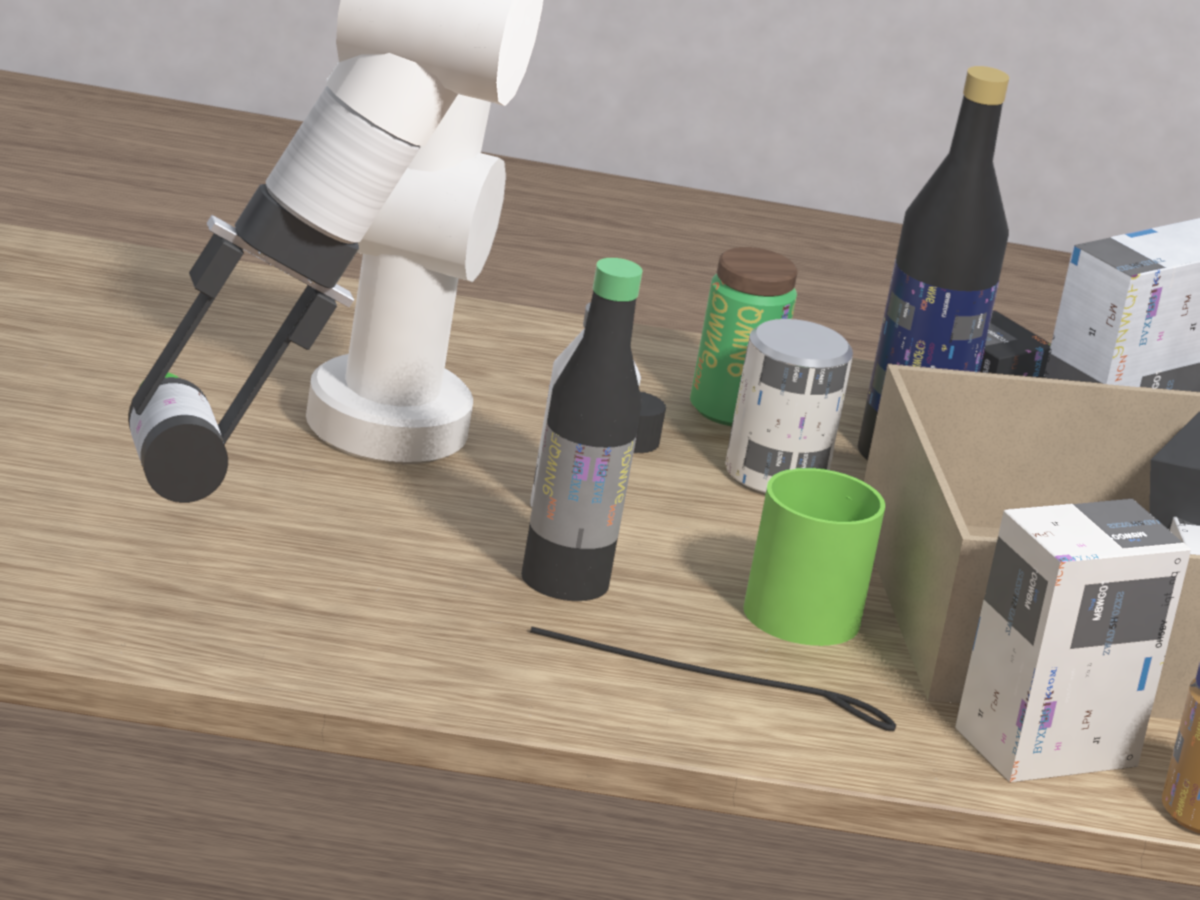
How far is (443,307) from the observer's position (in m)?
2.945

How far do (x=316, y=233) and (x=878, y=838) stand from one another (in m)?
1.520

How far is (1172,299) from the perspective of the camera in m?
3.023

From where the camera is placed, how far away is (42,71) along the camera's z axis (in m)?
5.120

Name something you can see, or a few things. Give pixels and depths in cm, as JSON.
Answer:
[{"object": "can", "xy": [788, 401], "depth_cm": 297.2}, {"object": "mug", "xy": [813, 556], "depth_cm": 278.7}]

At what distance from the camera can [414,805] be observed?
146.76 inches

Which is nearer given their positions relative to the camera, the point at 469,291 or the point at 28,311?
the point at 28,311

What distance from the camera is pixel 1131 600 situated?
8.740 feet

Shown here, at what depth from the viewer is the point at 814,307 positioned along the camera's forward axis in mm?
4861

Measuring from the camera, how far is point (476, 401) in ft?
10.084

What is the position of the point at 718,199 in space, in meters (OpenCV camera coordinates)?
(0.143, -0.302, 5.110)

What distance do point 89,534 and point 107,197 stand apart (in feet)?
6.792

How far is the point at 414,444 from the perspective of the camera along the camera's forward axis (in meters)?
2.954

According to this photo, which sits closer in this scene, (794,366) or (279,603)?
(279,603)

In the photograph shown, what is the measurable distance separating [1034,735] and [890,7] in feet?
8.010

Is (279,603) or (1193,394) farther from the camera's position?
(1193,394)

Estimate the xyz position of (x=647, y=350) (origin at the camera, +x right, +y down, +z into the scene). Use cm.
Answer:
(3.6, -7.5, 320.2)

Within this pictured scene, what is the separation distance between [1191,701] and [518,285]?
2.213m
